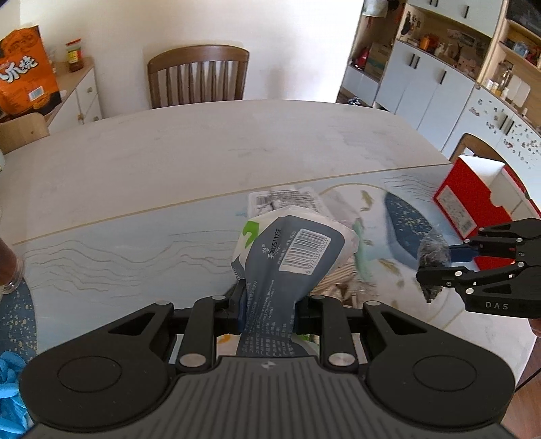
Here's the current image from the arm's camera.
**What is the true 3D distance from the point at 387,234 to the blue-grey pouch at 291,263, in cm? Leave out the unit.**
27.7

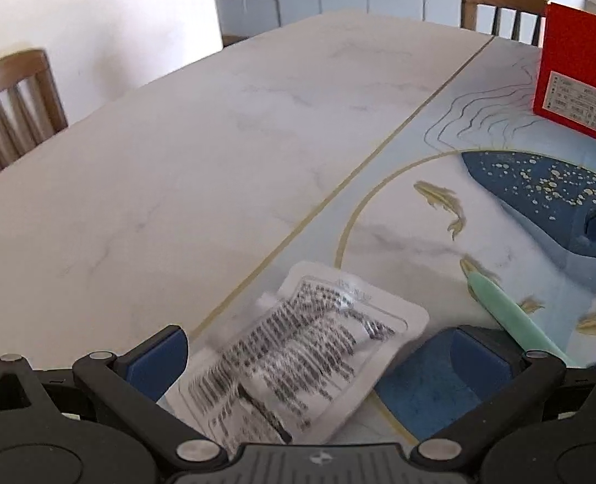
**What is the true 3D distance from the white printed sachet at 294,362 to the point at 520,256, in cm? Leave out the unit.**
13.7

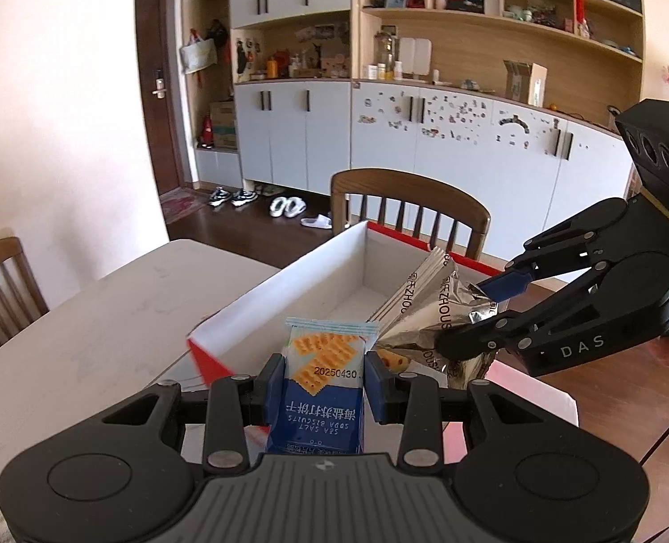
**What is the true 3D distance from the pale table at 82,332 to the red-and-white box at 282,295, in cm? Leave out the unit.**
33.5

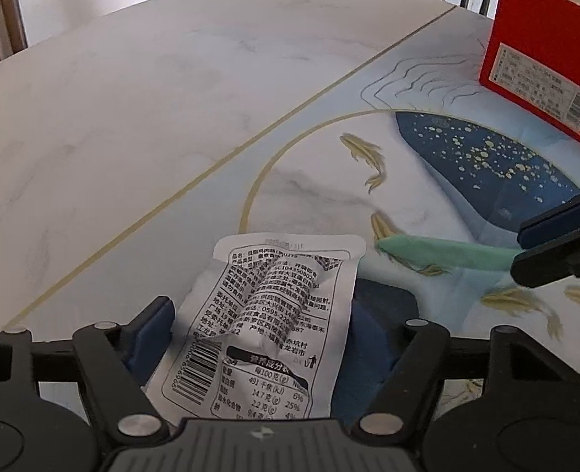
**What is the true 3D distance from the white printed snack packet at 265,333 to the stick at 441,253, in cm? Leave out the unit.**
10.1

